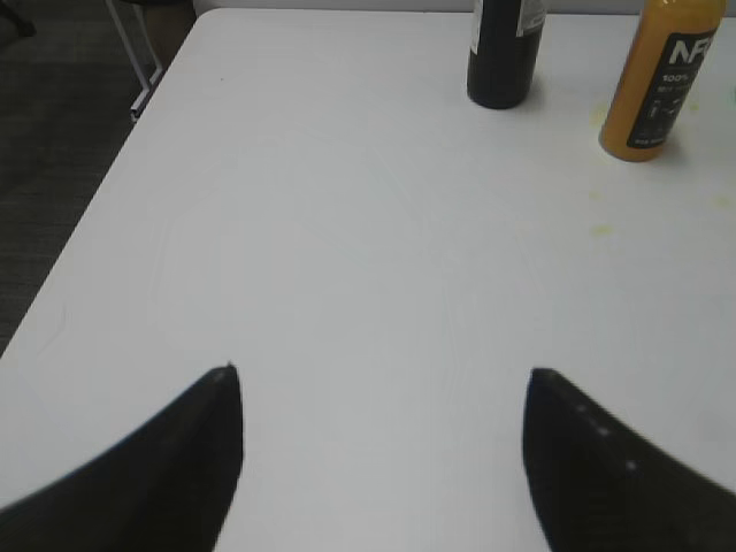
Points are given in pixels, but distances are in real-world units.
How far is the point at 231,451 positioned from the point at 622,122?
44.0cm

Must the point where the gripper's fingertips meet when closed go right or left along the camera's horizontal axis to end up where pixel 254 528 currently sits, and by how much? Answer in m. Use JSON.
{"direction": "left", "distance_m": 0.063}

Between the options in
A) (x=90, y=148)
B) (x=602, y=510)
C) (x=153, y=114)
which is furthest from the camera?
(x=90, y=148)

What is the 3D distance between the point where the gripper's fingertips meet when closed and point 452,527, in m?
0.212

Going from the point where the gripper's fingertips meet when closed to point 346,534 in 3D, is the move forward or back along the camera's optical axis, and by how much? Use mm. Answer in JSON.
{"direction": "forward", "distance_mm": 178}

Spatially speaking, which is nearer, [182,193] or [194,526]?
[194,526]

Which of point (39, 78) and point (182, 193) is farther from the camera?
point (39, 78)

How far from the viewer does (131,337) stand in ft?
1.235

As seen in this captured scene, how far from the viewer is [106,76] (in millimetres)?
1879

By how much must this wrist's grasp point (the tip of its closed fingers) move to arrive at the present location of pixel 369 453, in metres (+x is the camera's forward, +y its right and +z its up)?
(0.204, -0.002, -0.077)

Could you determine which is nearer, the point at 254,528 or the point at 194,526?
the point at 194,526

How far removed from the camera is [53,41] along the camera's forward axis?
6.640 ft

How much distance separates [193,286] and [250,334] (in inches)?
2.37

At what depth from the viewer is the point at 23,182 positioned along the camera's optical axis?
1566 millimetres

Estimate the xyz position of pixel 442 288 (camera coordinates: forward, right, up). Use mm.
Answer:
(396, 52, -22)

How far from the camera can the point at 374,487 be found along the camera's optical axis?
12.29 inches

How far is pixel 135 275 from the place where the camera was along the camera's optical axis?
409 mm

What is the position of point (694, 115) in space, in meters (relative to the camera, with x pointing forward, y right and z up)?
(0.511, 0.292, 0.127)

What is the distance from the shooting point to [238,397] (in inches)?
4.60

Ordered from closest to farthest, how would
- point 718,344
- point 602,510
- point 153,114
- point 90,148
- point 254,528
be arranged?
point 602,510 → point 254,528 → point 718,344 → point 153,114 → point 90,148

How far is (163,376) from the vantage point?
1.174 ft

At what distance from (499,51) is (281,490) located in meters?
0.380

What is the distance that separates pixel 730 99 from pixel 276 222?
1.415ft

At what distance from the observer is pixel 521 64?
0.492m

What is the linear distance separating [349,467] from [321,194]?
219 mm

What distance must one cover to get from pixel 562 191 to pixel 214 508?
408 millimetres

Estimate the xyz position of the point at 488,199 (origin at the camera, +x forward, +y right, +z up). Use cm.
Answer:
(45.0, 9.5, 4.6)
